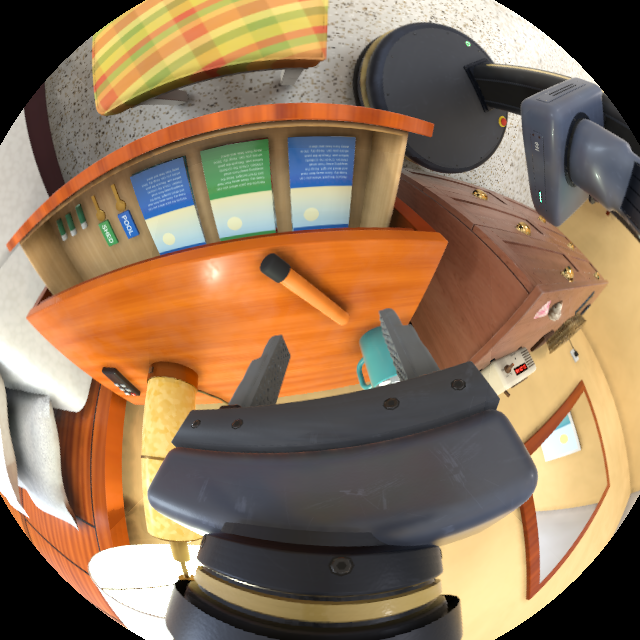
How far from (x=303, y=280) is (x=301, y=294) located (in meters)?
0.02

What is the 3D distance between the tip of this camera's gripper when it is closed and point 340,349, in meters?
0.26

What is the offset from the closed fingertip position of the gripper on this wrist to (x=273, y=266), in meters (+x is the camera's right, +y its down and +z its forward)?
(-0.055, -0.064, 0.055)

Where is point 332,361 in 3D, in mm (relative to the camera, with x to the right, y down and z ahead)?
(26, 86, 447)

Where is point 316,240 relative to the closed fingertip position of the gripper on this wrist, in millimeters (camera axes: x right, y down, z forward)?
(-13, -95, 68)

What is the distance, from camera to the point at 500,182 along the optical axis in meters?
0.80

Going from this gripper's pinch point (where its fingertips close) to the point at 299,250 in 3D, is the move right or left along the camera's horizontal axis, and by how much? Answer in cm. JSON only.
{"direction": "left", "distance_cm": 3.1}

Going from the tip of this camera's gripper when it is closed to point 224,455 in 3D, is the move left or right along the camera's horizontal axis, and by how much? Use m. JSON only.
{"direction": "left", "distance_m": 0.038}

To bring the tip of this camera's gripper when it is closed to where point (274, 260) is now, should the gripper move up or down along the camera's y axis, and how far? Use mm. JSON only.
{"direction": "up", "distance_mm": 70}

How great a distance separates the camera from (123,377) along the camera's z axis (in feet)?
1.14

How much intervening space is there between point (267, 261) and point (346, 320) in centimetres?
14.6

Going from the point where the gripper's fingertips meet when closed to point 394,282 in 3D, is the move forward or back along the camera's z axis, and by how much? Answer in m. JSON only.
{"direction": "forward", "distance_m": 0.137}

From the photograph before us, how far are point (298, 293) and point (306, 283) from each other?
0.01 metres

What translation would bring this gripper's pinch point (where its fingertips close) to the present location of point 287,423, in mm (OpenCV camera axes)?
(-19, 21, -94)

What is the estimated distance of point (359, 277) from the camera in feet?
0.90

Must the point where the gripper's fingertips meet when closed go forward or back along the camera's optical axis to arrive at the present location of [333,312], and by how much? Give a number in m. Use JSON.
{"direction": "forward", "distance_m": 0.133}

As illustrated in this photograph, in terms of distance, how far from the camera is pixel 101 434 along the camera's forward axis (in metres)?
0.34

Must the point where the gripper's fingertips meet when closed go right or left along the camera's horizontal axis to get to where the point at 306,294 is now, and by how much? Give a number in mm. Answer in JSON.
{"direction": "left", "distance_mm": 24}

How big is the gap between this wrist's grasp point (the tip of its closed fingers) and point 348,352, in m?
0.28

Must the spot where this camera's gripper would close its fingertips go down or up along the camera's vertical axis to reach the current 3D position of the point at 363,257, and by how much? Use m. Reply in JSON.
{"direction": "up", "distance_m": 0.084}
